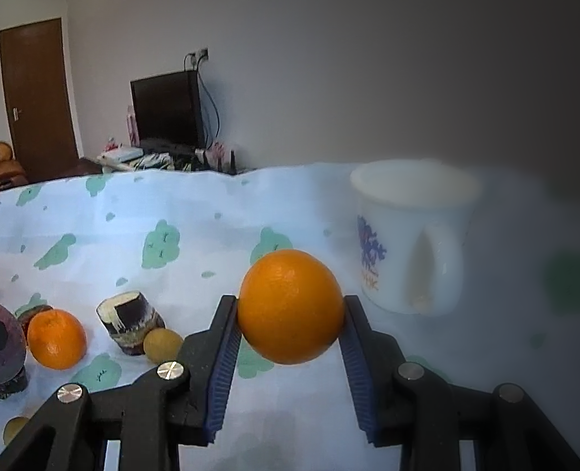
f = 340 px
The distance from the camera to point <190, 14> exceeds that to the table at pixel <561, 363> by 1.43 m.
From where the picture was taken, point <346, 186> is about 0.35 m away.
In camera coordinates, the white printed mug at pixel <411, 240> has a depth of 0.21 m.
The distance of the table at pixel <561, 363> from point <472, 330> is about 0.07 m.
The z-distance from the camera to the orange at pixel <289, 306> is 0.10 m.
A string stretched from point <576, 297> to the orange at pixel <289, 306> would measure 0.23 m.
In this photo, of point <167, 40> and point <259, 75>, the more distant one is point <167, 40>.
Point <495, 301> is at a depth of 0.23 m.
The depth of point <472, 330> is 0.22 m.
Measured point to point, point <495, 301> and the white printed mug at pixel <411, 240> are 0.10 m apart.
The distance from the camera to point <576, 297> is 0.19 m.
